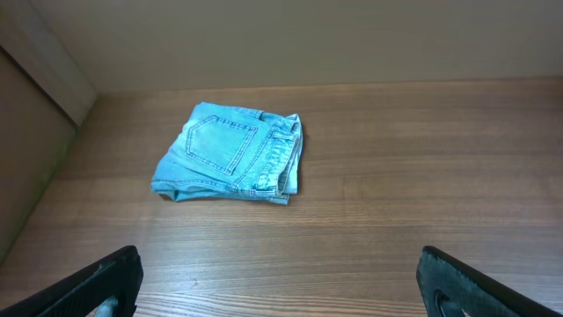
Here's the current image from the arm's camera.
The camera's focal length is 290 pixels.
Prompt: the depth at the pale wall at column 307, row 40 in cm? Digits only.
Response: 63.4

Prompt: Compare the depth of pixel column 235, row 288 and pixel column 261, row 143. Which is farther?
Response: pixel column 261, row 143

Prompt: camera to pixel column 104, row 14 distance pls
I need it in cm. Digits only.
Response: 59.8

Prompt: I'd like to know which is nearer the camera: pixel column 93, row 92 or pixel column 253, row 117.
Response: pixel column 253, row 117

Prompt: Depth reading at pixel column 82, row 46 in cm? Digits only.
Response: 66.2

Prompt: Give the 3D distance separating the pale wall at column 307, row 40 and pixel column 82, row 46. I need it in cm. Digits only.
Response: 52.6

